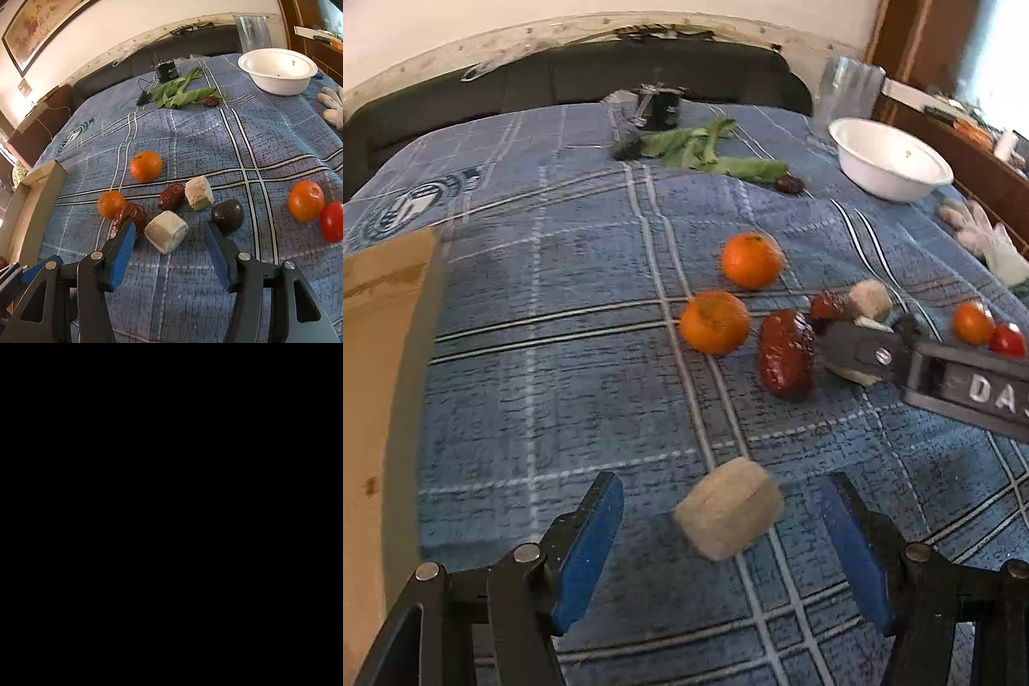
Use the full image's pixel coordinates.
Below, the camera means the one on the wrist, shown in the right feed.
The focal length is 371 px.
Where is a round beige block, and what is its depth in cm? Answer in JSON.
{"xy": [727, 508], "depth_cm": 11.1}
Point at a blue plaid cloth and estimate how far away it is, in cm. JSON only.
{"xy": [544, 348], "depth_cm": 16.6}
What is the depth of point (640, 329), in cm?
18.2
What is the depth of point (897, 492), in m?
0.146
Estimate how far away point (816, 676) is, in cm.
9.7
